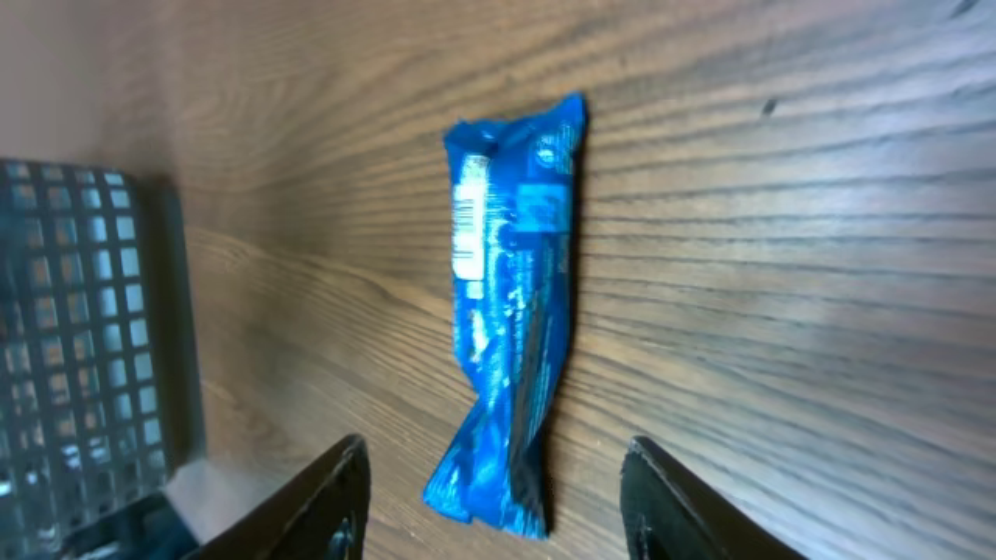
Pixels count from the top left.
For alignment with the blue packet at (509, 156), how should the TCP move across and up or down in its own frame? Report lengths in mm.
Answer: right: 5mm / up: 33mm
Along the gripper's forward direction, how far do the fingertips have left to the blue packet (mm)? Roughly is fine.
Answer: 121mm
